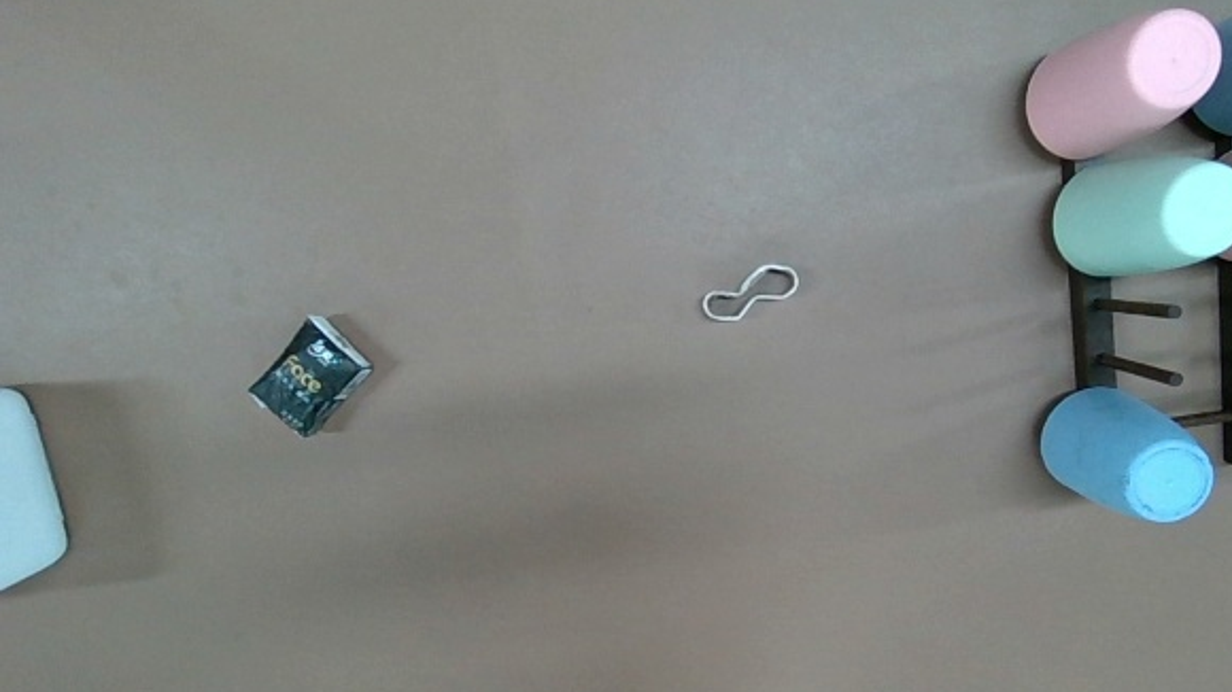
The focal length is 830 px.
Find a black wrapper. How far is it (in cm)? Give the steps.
Location: (311, 374)
Edges: (278, 419), (345, 339)
Size in pixels = sqrt((345 - 278)**2 + (419 - 339)**2) = 104 px
Physical size ~ 7.5 cm
Distance from the camera = focal length * physical size / size in pixels = 830 * 7.5 / 104 = 59.9 cm
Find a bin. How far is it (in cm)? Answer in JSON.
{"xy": [26, 489], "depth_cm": 59.1}
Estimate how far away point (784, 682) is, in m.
0.65
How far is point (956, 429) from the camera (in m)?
0.60
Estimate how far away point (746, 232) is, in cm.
57.9
